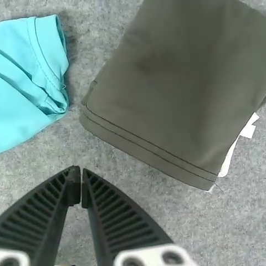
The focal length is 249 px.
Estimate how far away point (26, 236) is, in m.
0.084
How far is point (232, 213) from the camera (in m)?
0.287
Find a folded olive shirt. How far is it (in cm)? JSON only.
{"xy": [181, 83], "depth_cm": 22.7}
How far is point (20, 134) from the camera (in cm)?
24.9
